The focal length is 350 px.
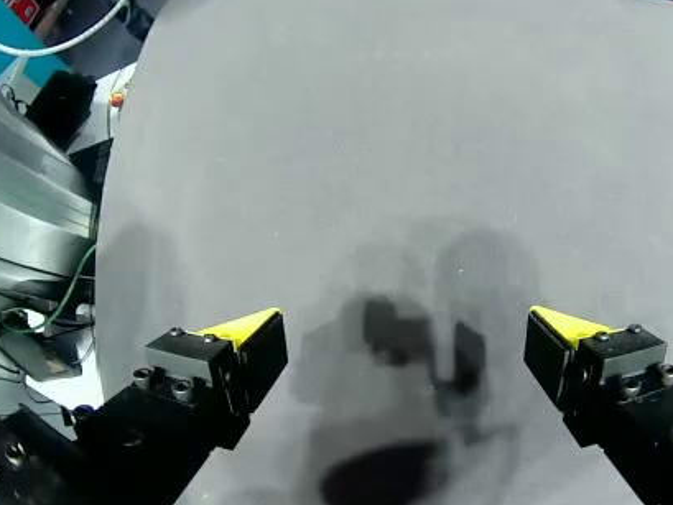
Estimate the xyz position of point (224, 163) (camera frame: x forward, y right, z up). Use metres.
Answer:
(0.291, -0.101, 0.074)

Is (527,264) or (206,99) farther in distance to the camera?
(206,99)

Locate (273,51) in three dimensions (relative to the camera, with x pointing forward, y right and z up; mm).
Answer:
(302, -70, 194)

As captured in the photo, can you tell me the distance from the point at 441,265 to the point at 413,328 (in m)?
0.048

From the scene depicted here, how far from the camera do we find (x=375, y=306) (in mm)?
241

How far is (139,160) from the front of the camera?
0.321 m

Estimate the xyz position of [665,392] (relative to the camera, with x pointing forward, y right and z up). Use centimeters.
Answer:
(4.7, 6.9, -3.7)

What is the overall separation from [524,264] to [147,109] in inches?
15.91

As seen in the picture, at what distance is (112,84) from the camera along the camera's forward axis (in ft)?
2.193

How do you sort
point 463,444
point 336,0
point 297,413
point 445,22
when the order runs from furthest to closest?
1. point 336,0
2. point 445,22
3. point 297,413
4. point 463,444

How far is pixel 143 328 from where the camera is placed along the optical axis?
11.25 inches

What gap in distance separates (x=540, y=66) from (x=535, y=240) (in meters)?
0.162

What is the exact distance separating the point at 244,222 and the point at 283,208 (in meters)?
0.036

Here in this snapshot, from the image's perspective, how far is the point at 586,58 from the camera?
22.5 cm

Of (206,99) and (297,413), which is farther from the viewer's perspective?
(206,99)

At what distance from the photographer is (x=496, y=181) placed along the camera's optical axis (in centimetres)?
23.3

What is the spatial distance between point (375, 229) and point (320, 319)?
0.077 m

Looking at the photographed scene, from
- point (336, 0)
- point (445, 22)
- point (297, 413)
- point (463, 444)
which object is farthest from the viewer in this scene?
point (336, 0)

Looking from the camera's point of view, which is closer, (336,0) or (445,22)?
(445,22)

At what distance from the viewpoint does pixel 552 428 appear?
7.69 inches

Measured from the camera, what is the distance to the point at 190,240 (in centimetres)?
28.6

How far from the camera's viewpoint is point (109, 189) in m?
0.326

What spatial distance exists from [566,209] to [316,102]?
0.732 ft
